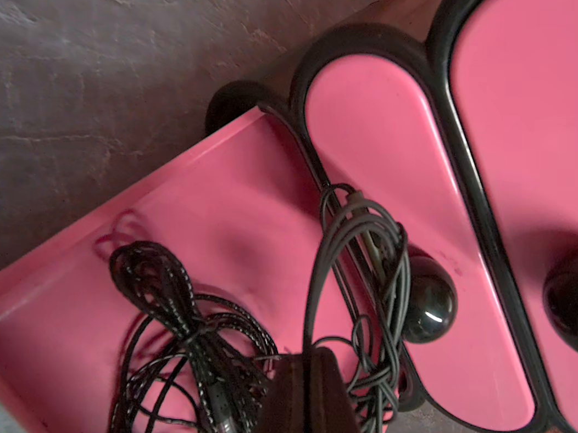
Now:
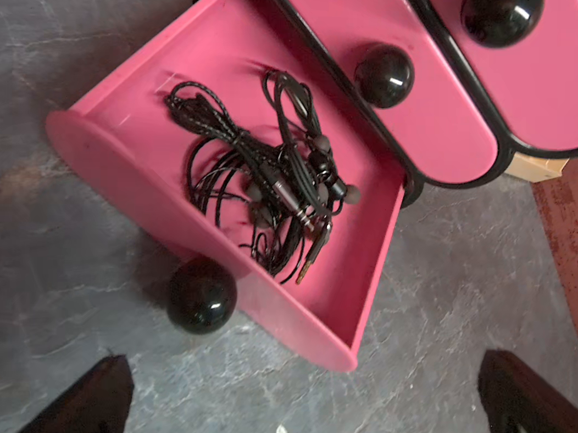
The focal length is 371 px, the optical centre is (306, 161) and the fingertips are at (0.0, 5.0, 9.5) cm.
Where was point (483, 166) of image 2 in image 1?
[510, 424]
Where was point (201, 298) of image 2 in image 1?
out of view
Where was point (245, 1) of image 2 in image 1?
[269, 135]
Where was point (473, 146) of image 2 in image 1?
[504, 400]
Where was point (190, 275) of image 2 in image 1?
out of view
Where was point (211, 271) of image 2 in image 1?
out of view
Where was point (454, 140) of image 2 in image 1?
[481, 383]
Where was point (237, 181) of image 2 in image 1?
[187, 375]
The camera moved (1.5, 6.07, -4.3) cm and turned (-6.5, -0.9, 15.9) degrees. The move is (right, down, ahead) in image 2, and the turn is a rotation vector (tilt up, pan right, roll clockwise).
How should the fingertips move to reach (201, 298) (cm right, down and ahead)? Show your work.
In image 1: out of view, so can't triangulate
Depth ≈ 15.3 cm
Right of the camera ≈ -4.3 cm
Down from the camera ≈ 5.3 cm
From the fingertips = (right, down, depth) − fingertips = (-4.3, 5.3, 15.3) − (0.0, 5.0, 9.5) = (-4.3, 0.3, 5.8) cm
Would the fingertips close on that exact spot? no
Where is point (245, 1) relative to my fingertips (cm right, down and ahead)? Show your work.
In image 1: (269, 135)
Lens distortion: small, but non-square pixels can throw off triangulation
Depth ≈ 24.3 cm
Right of the camera ≈ -4.0 cm
Down from the camera ≈ -9.9 cm
From the fingertips = (right, down, depth) − fingertips = (-4.0, -9.9, 24.3) − (0.0, 5.0, 9.5) = (-4.0, -14.9, 14.8) cm
Would the fingertips close on that exact spot? no
